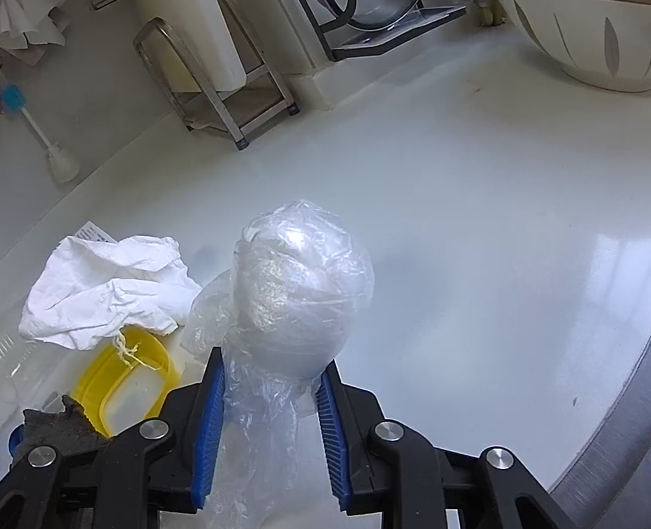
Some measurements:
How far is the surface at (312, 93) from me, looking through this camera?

Approximately 34.6 cm.

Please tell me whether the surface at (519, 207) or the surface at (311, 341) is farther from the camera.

The surface at (519, 207).

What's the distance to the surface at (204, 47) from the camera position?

Approximately 26.7 cm.

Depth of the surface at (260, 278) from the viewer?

Approximately 9.9 cm.

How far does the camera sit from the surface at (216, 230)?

Approximately 27.0 cm.

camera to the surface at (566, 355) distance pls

Approximately 11.8 cm.

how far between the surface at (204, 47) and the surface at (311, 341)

Approximately 28.6 cm.

